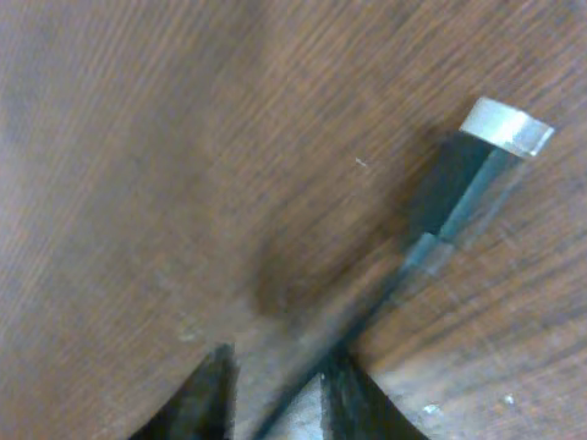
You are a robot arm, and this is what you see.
1. Which one is less deep in the scene, point (270, 225) or the silver-tipped connector near (471, 171)?
the silver-tipped connector near (471, 171)
2. Find which of point (365, 315) and point (164, 370) lies farther from the camera.
point (164, 370)
3. How far away does point (367, 78) sit from the point where this was shot, in inches? Round it.
3 inches
4. point (530, 263) further than 8 inches from cam
no
